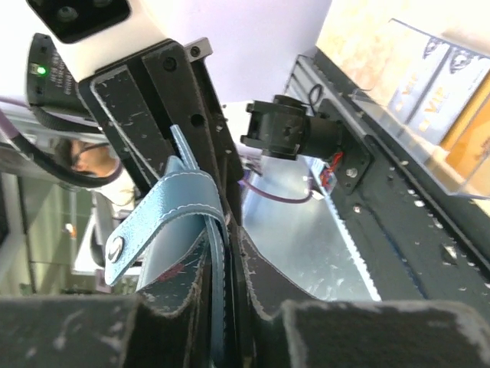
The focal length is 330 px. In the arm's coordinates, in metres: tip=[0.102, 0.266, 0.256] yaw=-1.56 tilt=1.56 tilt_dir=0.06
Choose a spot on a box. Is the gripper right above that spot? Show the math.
Box: at (424, 67)
Where the gripper would land: right of the image
Offset right in the image ≈ -0.004 m
Offset up in the image ≈ 0.236 m
Image right, in the arm's axes = (cos(yaw), sin(yaw)) = (cos(-1.56), sin(-1.56)) = (0.011, -1.000)
Image up, in the arm's axes = (-sin(yaw), cos(yaw)) = (1.000, 0.011)
Move = offset right · image right + offset up · image up = -0.004 · (0.011, -1.000) + 0.236 · (1.000, 0.011) = (0.236, 0.007) m
Target = tip + move = (0.102, 0.266) + (0.236, 0.007) = (0.338, 0.273) m
Length of the move = √(0.236² + 0.007²) = 0.236 m
Lined up (within 0.02 m)? 0.236 ≥ 0.02, so no
